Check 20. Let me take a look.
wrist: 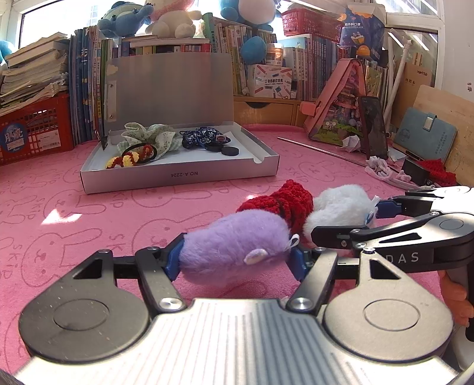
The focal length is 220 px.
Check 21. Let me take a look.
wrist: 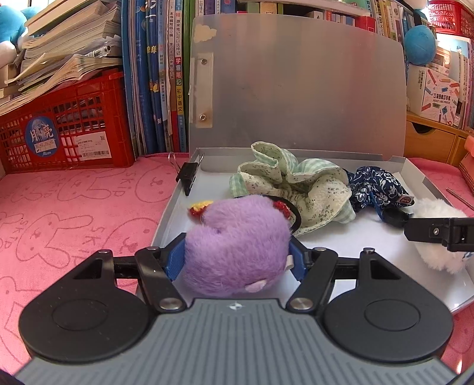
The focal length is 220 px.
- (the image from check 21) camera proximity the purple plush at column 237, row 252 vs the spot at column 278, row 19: the purple plush at column 237, row 252
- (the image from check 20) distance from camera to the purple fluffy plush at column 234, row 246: 11.4 centimeters
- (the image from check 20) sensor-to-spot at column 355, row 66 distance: 44.5 centimeters
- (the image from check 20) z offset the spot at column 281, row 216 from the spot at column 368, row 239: 7.3 centimeters
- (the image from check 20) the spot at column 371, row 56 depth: 60.4 centimeters
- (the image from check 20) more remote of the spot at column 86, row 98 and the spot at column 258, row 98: the spot at column 258, row 98
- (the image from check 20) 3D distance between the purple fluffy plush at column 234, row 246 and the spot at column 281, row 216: 9.6 centimeters
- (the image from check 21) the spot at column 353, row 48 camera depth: 23.2 centimeters
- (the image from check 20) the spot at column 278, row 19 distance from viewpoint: 60.9 centimeters
